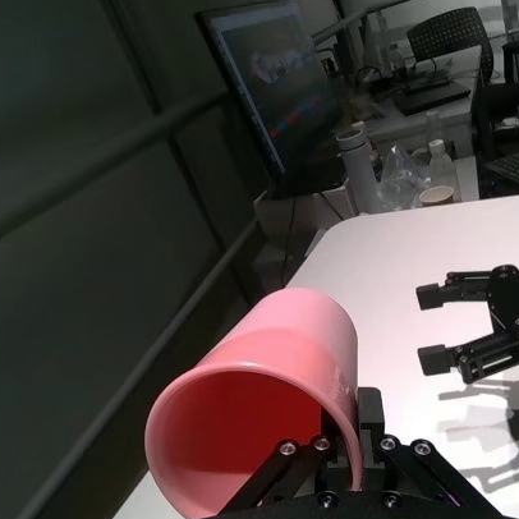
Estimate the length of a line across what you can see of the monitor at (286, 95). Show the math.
Physical span ≈ 36.2 cm
Opposite edges: (245, 7), (312, 150)
Apparent span = √((312 − 245)² + (150 − 7)²) = 158 px
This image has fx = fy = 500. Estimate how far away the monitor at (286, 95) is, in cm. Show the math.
Depth = focal length × physical span / apparent span = 500 × 36.2 / 158 = 114.6 cm
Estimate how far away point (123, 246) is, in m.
1.164
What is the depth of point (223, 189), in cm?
159.3
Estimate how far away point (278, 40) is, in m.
1.251
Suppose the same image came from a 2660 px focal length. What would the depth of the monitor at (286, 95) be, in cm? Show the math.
Depth = focal length × physical span / apparent span = 2660 × 36.2 / 158 = 609.4 cm
